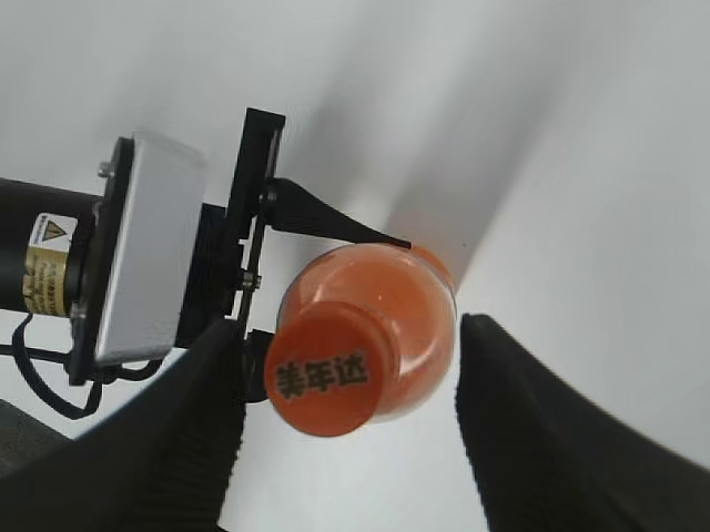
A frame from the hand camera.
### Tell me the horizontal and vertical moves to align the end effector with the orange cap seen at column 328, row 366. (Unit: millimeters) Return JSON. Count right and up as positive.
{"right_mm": -5, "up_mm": -2}

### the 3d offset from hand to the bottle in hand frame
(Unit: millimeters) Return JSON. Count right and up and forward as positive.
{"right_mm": 2, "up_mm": 1, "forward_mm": 3}

